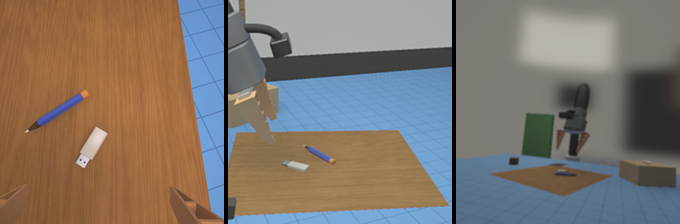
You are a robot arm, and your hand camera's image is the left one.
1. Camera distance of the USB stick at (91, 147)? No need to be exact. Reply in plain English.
Its depth is about 20 cm.
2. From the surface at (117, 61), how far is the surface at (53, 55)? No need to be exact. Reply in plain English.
Estimated: 9 cm.
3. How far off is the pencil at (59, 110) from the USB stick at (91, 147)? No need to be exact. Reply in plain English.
Just about 6 cm.
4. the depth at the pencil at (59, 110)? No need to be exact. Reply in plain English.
Depth: 21 cm.
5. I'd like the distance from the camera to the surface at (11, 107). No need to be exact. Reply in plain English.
22 cm, roughly.
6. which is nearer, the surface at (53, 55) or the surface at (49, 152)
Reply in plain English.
Going with the surface at (49, 152).
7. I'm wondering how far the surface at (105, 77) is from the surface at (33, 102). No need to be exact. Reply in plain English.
My estimate is 10 cm.
